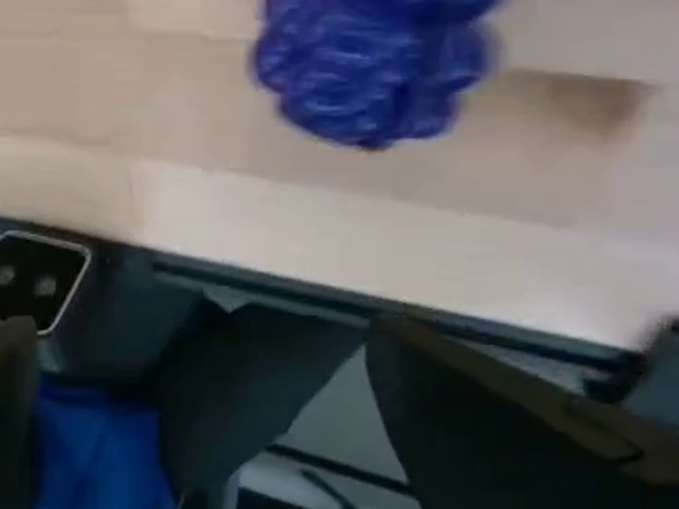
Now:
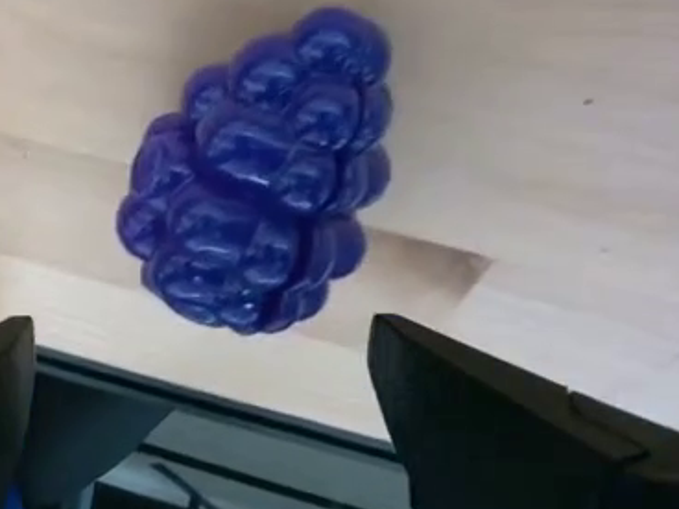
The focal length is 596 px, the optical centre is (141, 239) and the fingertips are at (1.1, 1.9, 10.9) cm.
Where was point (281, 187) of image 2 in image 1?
out of view
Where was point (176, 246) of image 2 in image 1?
[310, 61]
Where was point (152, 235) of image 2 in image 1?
[286, 65]
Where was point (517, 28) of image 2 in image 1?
out of view
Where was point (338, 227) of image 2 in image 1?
[469, 22]
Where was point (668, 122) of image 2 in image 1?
out of view
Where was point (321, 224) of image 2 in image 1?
[451, 21]
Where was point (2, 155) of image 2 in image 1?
[143, 56]
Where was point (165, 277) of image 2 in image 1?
[302, 94]
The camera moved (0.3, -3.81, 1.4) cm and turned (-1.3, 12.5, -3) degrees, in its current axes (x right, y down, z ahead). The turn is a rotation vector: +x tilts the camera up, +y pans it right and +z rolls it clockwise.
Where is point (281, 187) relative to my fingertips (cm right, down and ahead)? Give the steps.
Match in image 1: out of view, so can't triangulate
Estimated depth ≈ 9.7 cm
Right of the camera = (x - centre x) * depth / focal length = (281 - 141) * 9.7 / 596 = 2.3 cm
Down from the camera = (y - centre y) * depth / focal length = (187 - 239) * 9.7 / 596 = -0.8 cm
From the fingertips = (right, down, depth) - fingertips = (2.3, -0.8, 9.7) - (1.1, 1.9, 10.9) = (1.2, -2.7, -1.2) cm
Between the fingers? no
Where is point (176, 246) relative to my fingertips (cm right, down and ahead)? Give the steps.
Match in image 1: (310, 61)
Lens distortion: small
Without the rotation = (310, 61) rotated by (1.3, -12.5, 3) degrees = (185, 59)
Shift in y = 59 - 246 = -187 px
Pixels from centre = 59 - 239 = -180 px
Depth = (focal length * move down - pixels from centre * move ahead) / shift = (596 * (-3.81) - (-180) * 1.4) / (-187) = (-2270.76 - (-252)) / (-187) = -2018.76 / (-187) = 10.8 cm
Right of the camera = (x - centre x) * depth / focal length = (176 - 141) * 10.8 / 596 = 0.6 cm
Down from the camera = (y - centre y) * depth / focal length = (246 - 239) * 10.8 / 596 = 0.1 cm
From the fingertips = (right, down, depth) - fingertips = (0.6, 0.1, 10.8) - (1.1, 1.9, 10.9) = (-0.5, -1.8, -0.1) cm
Between the fingers? maybe
